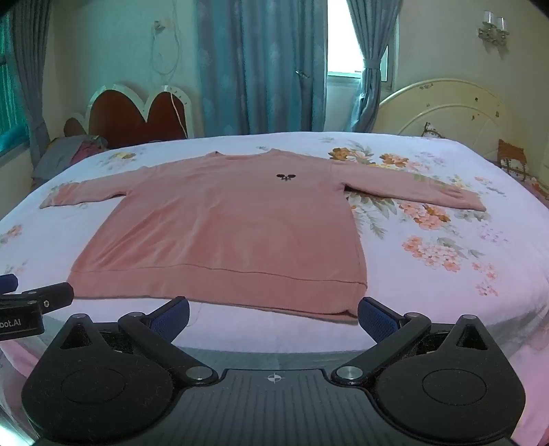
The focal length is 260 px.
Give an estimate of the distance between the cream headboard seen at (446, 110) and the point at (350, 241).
6.1 feet.
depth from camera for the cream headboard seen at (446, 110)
4.7 feet.
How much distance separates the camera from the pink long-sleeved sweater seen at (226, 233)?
1.4 feet.
